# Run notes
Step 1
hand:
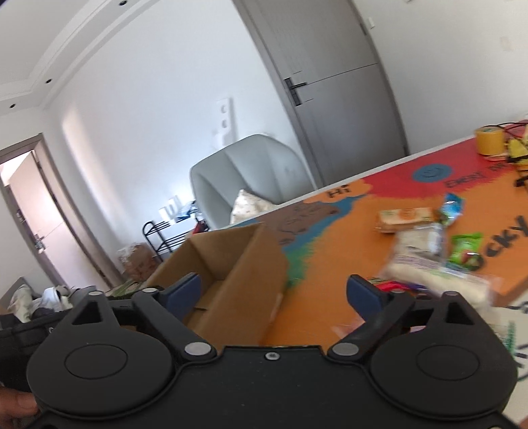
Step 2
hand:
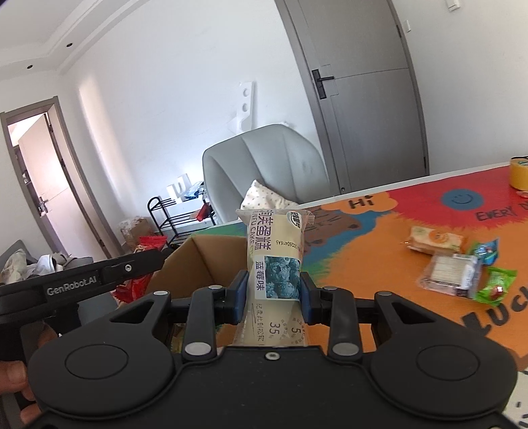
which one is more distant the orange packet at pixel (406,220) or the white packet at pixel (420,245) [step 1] the orange packet
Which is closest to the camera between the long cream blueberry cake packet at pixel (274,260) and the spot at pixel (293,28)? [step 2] the long cream blueberry cake packet at pixel (274,260)
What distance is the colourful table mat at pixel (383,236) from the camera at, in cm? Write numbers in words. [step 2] thirty-eight centimetres
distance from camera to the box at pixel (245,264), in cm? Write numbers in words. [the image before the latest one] twenty-seven centimetres
